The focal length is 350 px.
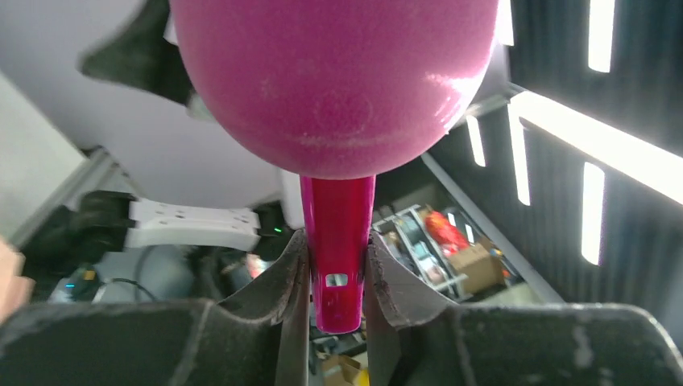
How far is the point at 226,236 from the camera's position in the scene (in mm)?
574

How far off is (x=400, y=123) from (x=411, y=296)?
38 millimetres

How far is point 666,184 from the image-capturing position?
0.494 m

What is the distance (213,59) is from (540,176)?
12.587ft

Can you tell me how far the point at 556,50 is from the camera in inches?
89.88

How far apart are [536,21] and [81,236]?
2.811 meters

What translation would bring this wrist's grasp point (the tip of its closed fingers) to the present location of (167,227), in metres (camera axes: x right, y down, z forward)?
(-0.262, 0.032, 0.368)

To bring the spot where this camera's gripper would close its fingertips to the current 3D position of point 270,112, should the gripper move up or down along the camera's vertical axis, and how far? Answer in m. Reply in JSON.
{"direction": "up", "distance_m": 0.034}

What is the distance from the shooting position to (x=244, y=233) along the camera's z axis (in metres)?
0.581

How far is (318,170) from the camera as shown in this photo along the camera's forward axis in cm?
8.2

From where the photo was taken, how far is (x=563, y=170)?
3025 millimetres

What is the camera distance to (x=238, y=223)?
58.8 centimetres

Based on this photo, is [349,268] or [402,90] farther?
[349,268]

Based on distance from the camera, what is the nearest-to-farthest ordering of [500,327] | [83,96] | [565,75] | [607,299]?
[500,327]
[83,96]
[565,75]
[607,299]

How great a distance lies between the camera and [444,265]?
4.449 metres

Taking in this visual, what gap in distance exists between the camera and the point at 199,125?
0.774m

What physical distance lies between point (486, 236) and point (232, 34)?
5097 mm

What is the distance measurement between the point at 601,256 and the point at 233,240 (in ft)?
11.243

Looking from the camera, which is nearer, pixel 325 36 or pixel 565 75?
pixel 325 36

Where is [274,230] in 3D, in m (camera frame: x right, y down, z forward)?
(-0.124, 0.065, 0.620)

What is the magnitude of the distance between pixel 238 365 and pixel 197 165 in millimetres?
867

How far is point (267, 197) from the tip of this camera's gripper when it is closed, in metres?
0.798

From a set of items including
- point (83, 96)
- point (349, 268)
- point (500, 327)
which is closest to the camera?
point (500, 327)

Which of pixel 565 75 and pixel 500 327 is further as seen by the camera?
pixel 565 75

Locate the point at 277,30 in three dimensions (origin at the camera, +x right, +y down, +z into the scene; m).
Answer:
(-0.012, -0.030, 0.064)

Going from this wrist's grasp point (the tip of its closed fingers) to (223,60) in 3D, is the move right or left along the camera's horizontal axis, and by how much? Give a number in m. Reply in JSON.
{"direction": "left", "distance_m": 0.022}

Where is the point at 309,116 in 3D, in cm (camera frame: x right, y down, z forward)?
(-0.7, -1.6, 7.1)
